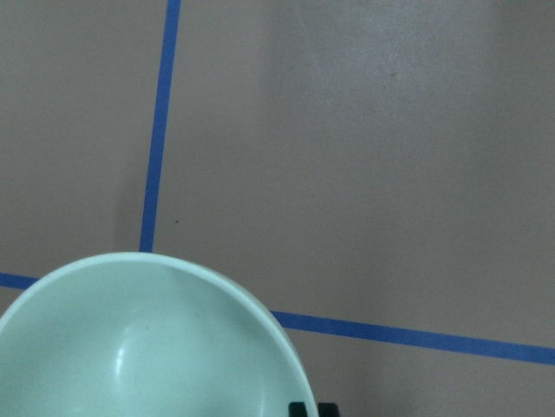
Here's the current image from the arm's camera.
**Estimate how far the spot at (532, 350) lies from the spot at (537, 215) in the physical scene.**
approximately 81 mm

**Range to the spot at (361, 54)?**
approximately 258 mm

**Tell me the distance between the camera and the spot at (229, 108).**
approximately 272 mm

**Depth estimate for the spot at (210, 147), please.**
approximately 274 mm

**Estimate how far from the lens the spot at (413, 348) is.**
approximately 249 mm

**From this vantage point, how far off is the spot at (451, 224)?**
approximately 247 mm

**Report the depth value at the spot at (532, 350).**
approximately 238 mm

